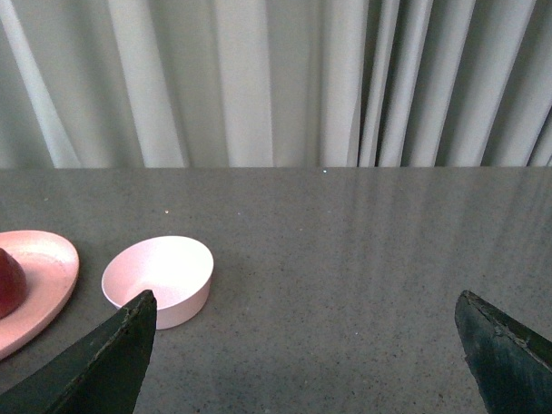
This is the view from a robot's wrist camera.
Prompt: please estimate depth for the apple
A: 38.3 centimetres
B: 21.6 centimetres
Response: A: 38.3 centimetres

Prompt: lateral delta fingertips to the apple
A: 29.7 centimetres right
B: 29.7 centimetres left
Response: B: 29.7 centimetres left

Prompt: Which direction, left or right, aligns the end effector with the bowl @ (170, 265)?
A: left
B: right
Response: A: left

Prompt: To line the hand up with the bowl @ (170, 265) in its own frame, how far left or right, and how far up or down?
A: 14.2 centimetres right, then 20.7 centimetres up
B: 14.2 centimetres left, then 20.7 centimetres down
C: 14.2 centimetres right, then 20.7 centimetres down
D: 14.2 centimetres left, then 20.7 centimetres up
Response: B: 14.2 centimetres left, then 20.7 centimetres down

